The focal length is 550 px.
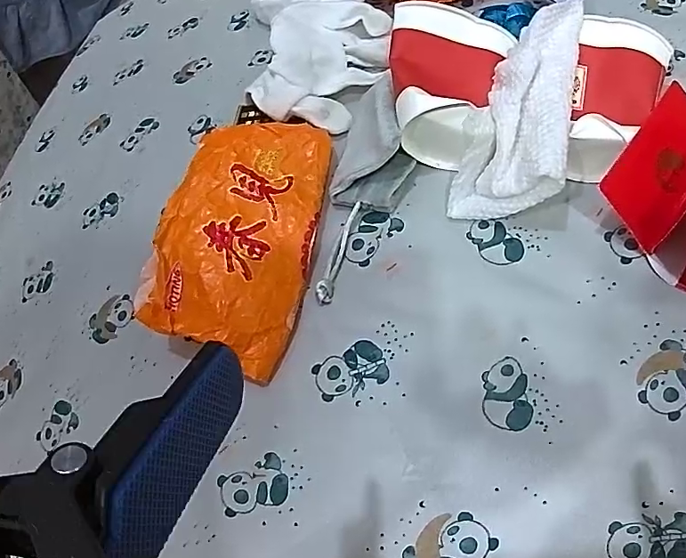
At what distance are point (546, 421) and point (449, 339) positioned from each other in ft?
0.192

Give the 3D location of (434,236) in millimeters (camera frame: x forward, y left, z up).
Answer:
(277, -47, 22)

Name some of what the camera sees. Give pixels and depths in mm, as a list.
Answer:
- orange bag (241, 243): 276 mm
- bench (459, 491): 211 mm
- white glove (316, 38): 341 mm
- white towel (530, 108): 247 mm

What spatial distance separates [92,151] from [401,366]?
0.322 metres

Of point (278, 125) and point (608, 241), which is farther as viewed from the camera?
point (278, 125)

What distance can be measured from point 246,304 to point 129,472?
0.182 meters

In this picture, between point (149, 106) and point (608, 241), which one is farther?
point (149, 106)

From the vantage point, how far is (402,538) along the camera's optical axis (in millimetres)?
208

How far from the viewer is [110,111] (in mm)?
443

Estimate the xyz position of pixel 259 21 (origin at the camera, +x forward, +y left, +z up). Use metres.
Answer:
(0.448, 0.083, 0.223)

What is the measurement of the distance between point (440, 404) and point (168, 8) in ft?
1.703

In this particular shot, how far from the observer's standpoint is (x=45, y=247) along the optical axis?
0.371 m

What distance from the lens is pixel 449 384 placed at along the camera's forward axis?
23.6 centimetres

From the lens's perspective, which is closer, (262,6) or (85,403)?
(85,403)

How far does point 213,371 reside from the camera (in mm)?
106

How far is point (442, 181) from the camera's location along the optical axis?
0.965ft

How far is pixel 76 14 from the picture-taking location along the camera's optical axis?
858mm

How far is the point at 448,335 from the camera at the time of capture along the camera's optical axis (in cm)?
24.7
